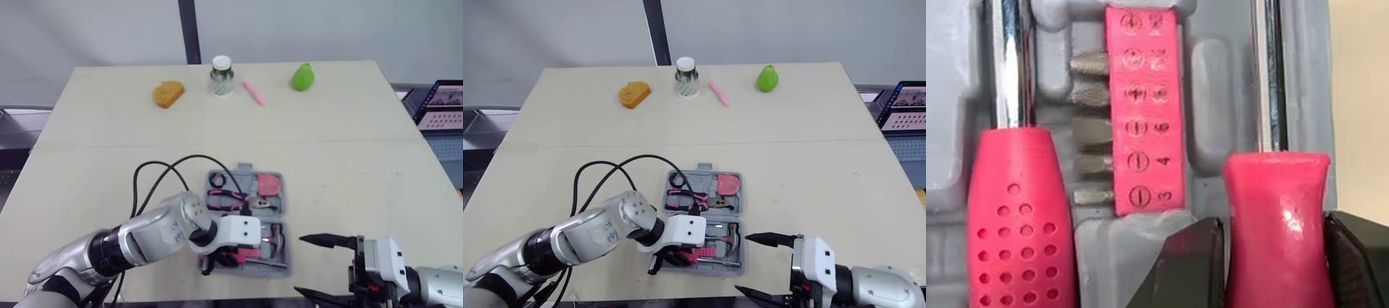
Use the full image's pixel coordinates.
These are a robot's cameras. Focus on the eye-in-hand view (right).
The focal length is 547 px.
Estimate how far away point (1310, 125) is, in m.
0.13
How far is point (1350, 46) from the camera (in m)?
0.15
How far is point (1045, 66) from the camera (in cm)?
12.3
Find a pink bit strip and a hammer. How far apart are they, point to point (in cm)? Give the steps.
Pink bit strip: pixel (1133, 111), depth ≈ 12.1 cm
Hammer: pixel (1013, 231), depth ≈ 11.3 cm
Gap across the image ≈ 3.5 cm
Depth gap = 12.1 − 11.3 = 0.8 cm
Straight-line distance = √(gap across the image² + depth gap²) = √(3.5² + 0.8²) = 3.6 cm
